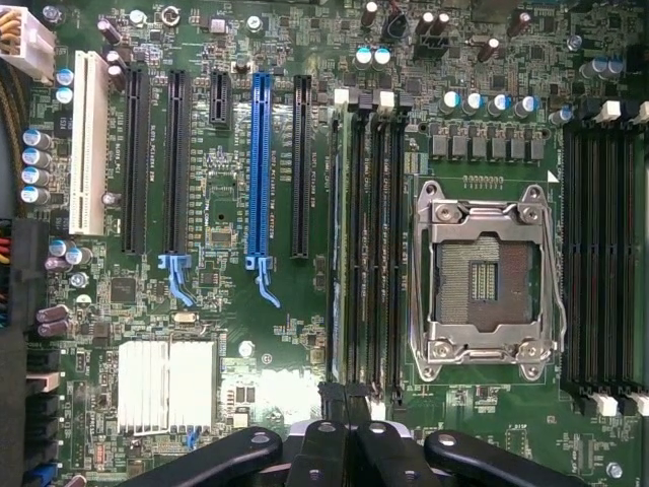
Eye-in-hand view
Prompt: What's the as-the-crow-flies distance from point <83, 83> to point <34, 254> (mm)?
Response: Close to 83 mm.

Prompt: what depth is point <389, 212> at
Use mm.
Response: Approximately 205 mm.

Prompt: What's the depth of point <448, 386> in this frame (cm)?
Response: Maybe 20.7 cm.

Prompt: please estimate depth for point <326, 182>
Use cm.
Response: It's 20.5 cm away.

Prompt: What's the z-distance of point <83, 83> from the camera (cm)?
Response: It's 18.5 cm away.

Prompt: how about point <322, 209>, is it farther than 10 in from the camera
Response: nope

